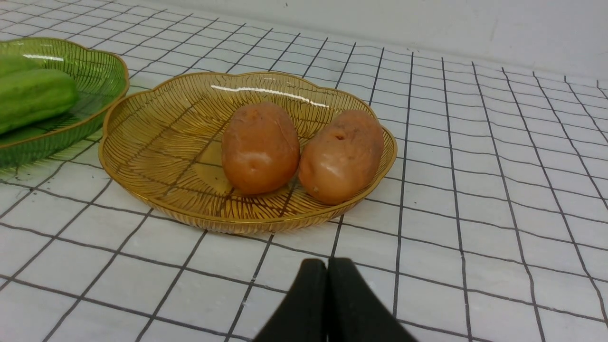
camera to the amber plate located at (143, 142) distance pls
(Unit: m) 0.395 meters
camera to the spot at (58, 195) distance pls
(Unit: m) 0.340 meters
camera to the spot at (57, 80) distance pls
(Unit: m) 0.399 meters
